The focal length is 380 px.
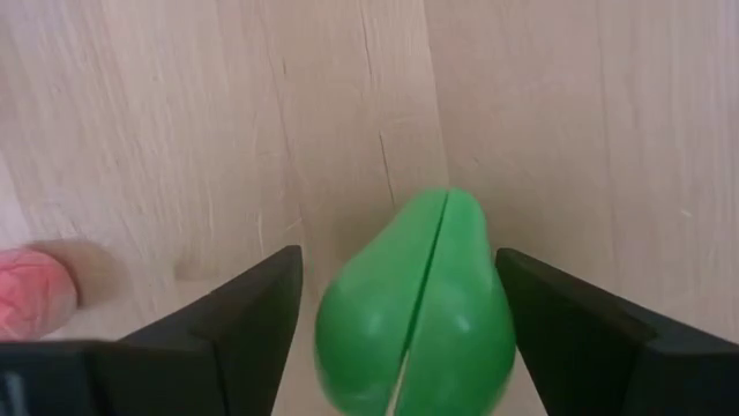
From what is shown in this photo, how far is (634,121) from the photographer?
110mm

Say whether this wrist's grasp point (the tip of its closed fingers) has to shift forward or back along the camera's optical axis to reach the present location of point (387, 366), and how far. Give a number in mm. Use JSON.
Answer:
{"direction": "back", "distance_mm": 27}

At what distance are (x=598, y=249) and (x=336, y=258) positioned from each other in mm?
83

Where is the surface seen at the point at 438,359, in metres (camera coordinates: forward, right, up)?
(0.082, 0.015, -0.033)

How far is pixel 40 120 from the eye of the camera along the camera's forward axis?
0.401ft

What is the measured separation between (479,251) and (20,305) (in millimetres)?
132

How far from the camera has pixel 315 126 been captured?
0.117m

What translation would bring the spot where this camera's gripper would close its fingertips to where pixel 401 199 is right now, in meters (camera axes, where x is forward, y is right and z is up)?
(0.010, 0.000, 0.021)

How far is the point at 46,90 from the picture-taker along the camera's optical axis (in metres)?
0.121

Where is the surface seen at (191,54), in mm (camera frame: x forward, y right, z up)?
(116, -55, 47)

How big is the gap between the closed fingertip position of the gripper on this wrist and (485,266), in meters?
0.025

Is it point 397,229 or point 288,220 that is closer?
point 397,229

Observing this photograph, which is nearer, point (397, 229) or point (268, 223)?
point (397, 229)

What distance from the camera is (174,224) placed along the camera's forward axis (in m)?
0.125

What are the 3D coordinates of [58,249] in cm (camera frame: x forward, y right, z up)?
(13.0, -10.8, -1.5)

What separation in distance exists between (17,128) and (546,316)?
0.555 feet

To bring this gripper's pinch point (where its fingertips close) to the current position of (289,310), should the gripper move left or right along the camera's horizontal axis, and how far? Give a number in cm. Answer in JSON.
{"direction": "left", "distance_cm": 2.9}

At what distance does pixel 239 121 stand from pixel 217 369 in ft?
0.272

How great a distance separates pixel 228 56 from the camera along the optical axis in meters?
0.115

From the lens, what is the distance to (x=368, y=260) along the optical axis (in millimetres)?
95

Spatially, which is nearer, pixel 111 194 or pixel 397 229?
pixel 397 229

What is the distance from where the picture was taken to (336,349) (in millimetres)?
87

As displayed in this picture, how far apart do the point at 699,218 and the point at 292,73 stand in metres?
0.132

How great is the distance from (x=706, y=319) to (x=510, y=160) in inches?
3.21

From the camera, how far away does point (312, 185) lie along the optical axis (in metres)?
0.120
